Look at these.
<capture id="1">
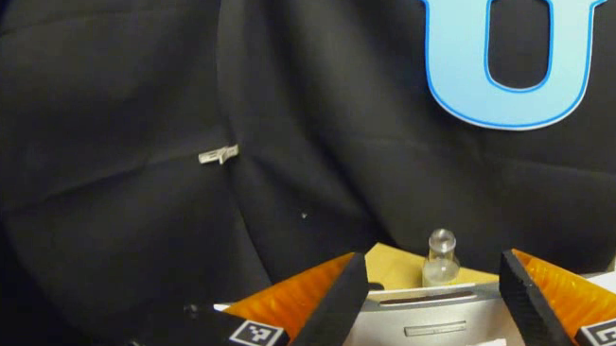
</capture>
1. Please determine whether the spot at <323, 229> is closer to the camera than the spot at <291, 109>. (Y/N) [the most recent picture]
N
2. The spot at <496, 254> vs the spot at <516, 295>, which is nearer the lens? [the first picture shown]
spot at <516, 295>
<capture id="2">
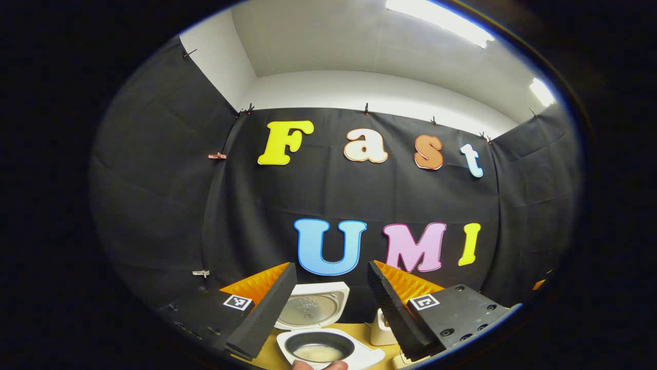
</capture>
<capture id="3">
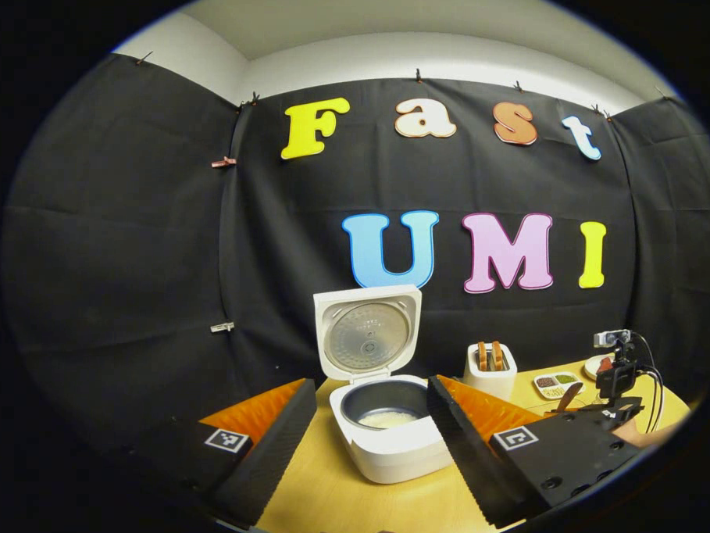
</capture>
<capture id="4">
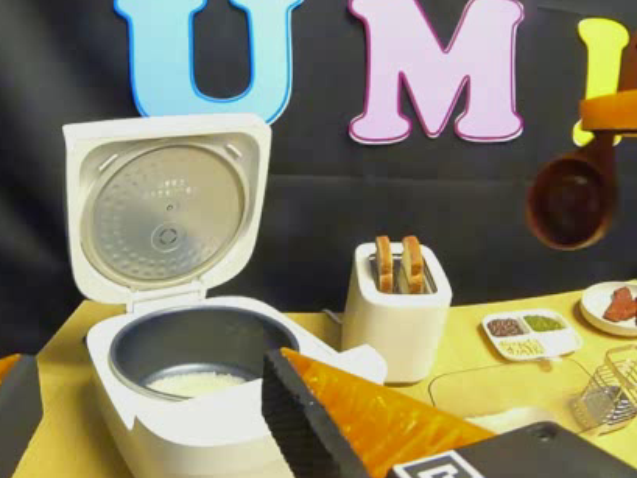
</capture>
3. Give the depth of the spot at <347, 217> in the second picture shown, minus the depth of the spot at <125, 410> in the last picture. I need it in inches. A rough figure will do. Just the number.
12
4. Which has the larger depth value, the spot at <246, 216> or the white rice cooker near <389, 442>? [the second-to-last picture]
spot at <246, 216>
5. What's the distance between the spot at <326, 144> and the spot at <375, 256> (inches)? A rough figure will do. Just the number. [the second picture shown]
27
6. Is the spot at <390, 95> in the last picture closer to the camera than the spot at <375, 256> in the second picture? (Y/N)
N
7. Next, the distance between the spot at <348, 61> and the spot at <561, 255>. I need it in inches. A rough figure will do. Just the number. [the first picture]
24
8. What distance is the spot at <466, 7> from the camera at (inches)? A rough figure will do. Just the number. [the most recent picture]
31
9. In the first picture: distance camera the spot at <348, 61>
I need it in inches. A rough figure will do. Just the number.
21
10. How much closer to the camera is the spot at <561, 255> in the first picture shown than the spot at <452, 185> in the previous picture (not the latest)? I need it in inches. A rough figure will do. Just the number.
14
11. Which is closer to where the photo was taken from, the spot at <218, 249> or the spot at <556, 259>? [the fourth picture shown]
spot at <218, 249>
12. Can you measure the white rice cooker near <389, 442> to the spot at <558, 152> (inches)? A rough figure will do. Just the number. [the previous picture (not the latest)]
44
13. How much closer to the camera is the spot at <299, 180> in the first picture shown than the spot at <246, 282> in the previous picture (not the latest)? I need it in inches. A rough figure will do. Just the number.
6
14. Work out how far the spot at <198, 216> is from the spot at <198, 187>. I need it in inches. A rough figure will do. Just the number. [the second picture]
7
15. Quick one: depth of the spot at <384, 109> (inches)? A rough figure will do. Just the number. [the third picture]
32
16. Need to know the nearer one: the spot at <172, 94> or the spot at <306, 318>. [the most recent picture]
spot at <172, 94>
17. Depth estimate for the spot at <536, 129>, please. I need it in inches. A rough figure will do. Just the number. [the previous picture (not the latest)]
25
